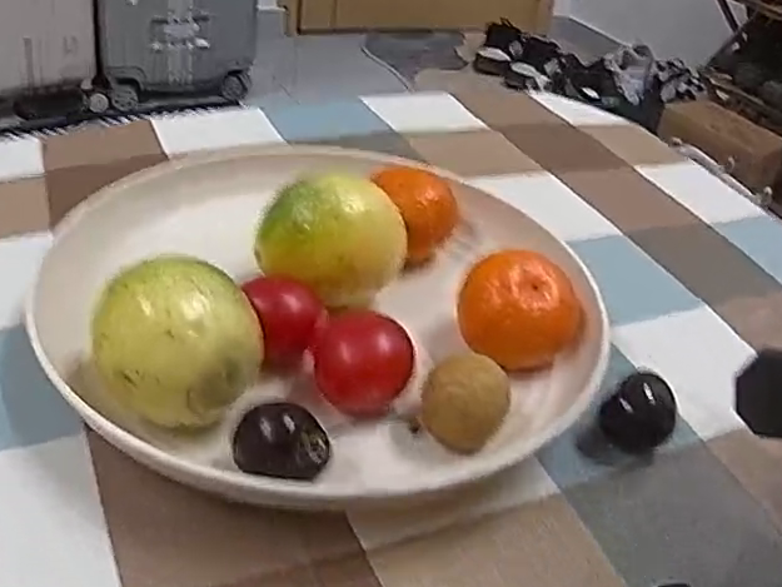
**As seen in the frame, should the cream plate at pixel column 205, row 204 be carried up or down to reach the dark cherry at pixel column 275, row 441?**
down

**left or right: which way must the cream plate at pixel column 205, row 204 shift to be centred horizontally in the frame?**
right

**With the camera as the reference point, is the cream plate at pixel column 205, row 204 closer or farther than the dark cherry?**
farther

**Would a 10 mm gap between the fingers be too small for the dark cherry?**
Yes.

